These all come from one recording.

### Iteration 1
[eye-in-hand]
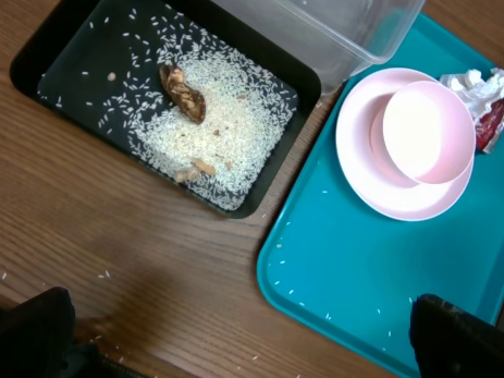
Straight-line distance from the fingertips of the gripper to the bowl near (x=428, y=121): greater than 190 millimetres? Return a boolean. true

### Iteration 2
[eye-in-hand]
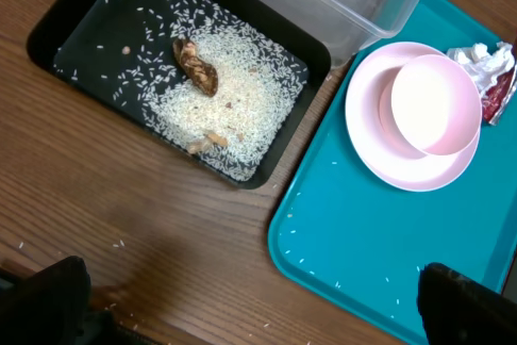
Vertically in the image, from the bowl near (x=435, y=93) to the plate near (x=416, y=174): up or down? down
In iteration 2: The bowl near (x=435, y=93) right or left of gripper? right
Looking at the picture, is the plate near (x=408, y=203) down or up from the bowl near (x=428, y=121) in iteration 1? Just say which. down
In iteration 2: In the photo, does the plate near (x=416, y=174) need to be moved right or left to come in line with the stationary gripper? left
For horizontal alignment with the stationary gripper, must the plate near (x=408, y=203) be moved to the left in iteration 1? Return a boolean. true
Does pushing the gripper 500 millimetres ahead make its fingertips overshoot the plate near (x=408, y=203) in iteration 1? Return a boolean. true
